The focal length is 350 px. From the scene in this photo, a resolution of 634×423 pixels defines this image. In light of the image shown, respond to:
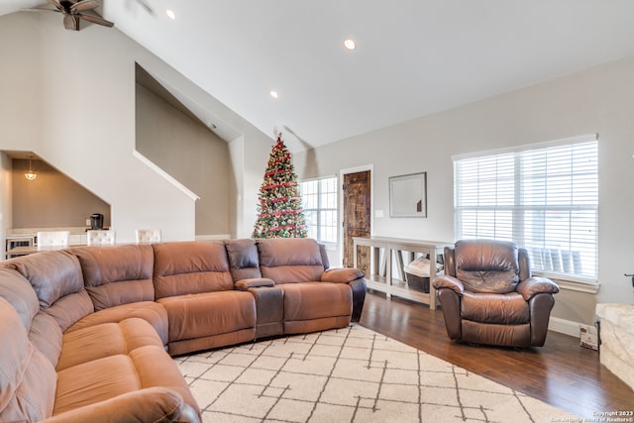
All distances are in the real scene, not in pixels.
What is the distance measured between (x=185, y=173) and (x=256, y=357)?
266 inches

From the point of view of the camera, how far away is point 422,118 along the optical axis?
17.4 ft

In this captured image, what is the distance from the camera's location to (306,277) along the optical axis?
161 inches

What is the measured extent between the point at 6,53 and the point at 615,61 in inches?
351

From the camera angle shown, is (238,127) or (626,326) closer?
(626,326)

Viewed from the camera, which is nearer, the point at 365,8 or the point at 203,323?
the point at 203,323

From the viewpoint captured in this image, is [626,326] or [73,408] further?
[626,326]

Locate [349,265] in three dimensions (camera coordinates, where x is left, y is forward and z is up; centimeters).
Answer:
(-63, 684, -107)

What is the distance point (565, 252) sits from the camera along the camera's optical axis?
12.3 feet

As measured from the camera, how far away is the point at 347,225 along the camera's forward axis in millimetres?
6855

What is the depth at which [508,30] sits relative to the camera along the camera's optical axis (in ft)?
11.2

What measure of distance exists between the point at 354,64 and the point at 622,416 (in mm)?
4363

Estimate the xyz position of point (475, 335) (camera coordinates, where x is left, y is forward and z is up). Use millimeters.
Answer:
(-1459, 3221, -1144)

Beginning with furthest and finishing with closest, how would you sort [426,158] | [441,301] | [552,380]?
1. [426,158]
2. [441,301]
3. [552,380]

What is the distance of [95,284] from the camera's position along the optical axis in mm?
2984

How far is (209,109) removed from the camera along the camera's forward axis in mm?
7629

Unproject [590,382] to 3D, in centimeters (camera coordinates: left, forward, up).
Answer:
(-202, 257, -127)

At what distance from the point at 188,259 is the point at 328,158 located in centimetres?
431

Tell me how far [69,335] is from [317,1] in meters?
3.97

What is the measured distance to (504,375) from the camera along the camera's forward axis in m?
2.67

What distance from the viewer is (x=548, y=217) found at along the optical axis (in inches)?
153

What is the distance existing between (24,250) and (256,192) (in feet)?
14.4

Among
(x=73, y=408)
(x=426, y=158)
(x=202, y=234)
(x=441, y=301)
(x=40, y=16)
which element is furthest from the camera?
(x=202, y=234)
